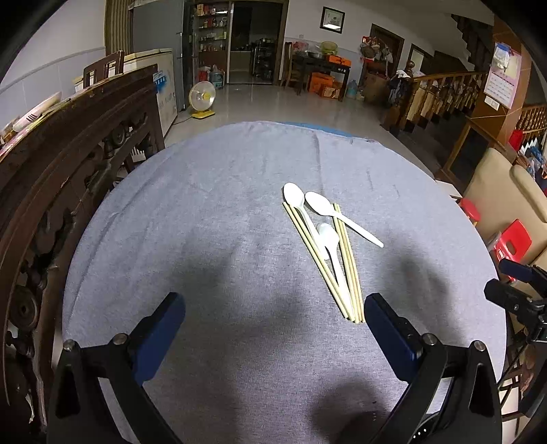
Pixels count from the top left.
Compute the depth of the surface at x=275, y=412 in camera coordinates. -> Close to 143mm.
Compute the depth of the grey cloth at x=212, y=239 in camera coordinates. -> Close to 261mm.
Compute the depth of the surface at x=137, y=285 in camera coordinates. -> Close to 208mm.
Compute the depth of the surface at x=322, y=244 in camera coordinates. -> Close to 271mm.
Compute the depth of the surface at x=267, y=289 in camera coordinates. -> Close to 226mm.
